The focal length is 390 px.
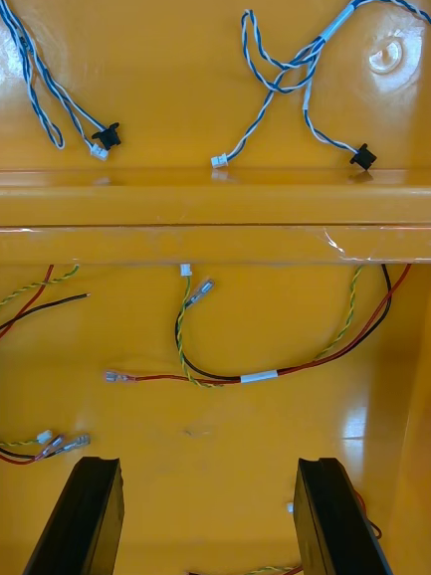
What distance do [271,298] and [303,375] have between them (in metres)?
0.056

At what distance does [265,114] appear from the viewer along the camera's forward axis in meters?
0.200

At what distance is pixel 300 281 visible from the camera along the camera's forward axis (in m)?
0.229

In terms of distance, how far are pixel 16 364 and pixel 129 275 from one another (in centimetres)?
9.3

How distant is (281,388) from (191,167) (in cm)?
14.6

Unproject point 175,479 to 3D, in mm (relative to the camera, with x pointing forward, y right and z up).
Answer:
(271, -27, -132)

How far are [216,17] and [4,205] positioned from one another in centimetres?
13.3

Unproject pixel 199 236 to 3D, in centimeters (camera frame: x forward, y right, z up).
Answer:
(15.5, -0.6, 2.0)

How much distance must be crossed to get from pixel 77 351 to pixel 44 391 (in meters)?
0.036

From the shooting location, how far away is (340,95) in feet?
0.651

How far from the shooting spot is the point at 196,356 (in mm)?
242

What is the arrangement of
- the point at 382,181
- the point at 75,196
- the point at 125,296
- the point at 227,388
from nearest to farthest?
the point at 75,196
the point at 382,181
the point at 125,296
the point at 227,388

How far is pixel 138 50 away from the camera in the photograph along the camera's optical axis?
0.618 feet

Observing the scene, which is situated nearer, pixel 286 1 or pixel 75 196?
pixel 75 196

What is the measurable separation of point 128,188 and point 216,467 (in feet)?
0.667

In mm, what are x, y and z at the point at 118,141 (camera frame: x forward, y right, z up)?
(200, -50, 75)

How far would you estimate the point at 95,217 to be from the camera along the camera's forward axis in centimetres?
15.2

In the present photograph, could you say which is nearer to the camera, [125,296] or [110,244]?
[110,244]

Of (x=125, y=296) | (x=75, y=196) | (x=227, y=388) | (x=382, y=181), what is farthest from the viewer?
(x=227, y=388)

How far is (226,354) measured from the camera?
0.243 meters

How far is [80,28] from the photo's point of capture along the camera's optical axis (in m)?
0.184

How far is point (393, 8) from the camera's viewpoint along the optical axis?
0.612 feet

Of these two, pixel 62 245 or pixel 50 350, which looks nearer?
pixel 62 245
